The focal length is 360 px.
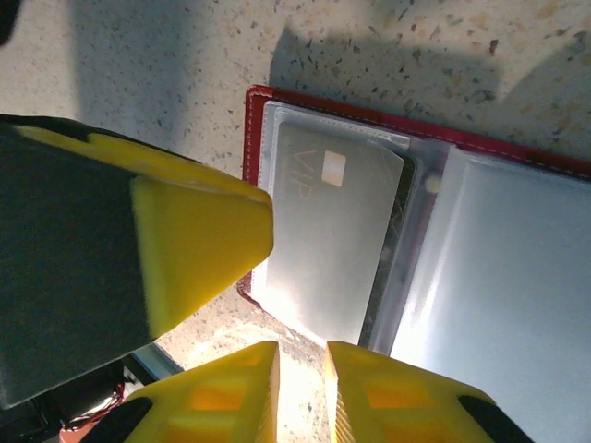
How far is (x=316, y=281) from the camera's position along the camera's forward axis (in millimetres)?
143

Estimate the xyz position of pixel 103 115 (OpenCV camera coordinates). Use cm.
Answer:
(-13.3, -7.5, 24.7)

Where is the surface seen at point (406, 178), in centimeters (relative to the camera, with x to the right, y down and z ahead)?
(3.3, -1.4, 10.8)

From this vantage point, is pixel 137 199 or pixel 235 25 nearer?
pixel 137 199

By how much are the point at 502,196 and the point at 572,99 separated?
0.027m

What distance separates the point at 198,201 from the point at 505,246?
3.14 inches

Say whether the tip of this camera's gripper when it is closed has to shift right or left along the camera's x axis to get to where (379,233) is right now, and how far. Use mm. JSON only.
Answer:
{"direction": "right", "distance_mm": 26}

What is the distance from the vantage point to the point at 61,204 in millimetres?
67

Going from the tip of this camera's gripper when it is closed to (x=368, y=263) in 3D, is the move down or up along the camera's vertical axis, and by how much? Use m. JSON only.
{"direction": "up", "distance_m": 0.021}

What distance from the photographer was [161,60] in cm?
18.6

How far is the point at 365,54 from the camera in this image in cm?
11.4

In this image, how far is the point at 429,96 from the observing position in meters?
0.105

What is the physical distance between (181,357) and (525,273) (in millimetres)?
257

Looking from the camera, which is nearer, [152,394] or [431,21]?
[152,394]

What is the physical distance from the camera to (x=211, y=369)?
0.242ft

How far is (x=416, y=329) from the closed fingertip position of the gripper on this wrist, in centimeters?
4.8

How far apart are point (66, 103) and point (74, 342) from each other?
280mm

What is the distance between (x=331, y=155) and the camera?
122mm

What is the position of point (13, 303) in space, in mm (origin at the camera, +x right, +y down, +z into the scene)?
(-55, 15, 69)

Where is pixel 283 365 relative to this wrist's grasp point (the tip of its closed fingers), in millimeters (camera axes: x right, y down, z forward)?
(-9, 41, 101)

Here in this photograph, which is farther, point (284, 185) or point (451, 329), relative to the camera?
point (284, 185)

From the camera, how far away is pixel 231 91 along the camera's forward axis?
0.159 meters

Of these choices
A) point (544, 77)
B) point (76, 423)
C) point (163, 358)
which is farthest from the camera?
point (76, 423)

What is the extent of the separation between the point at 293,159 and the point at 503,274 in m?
0.077

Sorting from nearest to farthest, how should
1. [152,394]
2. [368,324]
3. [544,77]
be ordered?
1. [152,394]
2. [544,77]
3. [368,324]

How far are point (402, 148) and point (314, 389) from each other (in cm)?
13.2

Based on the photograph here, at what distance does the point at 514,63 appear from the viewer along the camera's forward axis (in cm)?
9.0
